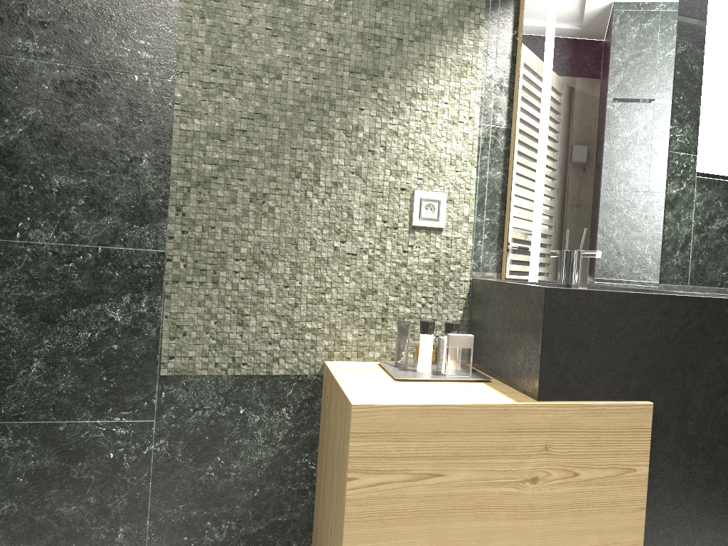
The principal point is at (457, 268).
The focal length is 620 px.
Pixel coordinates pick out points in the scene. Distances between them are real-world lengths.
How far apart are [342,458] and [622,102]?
1.71 m

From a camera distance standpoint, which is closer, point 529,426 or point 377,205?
point 529,426

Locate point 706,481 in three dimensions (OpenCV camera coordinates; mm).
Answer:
(776, 665, 1938)

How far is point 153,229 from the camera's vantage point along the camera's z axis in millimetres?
1992

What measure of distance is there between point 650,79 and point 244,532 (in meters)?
2.27

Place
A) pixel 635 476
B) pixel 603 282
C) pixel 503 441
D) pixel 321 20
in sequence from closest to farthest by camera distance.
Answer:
1. pixel 503 441
2. pixel 635 476
3. pixel 321 20
4. pixel 603 282

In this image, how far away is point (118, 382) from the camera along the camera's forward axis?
77.6 inches

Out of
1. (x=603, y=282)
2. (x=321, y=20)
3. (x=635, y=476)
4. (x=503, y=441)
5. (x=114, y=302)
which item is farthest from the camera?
(x=603, y=282)

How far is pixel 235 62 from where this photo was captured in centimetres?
205

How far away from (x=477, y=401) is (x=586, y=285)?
830mm

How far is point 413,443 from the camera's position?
1.61 meters

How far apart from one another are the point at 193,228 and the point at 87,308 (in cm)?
40

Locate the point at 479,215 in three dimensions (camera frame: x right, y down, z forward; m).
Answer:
(0.08, -0.20, 2.34)

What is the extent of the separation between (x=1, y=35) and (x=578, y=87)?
1.91 metres

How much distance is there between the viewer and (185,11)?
6.56ft

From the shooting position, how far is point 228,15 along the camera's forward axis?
2.04 metres

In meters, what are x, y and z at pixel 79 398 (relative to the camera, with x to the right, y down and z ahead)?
(-1.18, 0.41, 1.94)

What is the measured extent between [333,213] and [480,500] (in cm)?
107

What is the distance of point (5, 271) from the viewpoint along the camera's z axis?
6.13 ft

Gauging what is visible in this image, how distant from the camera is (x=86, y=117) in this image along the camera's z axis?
1.92 metres

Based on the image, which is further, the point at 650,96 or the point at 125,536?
the point at 650,96

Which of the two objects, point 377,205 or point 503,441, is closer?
point 503,441

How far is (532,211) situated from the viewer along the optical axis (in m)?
2.35
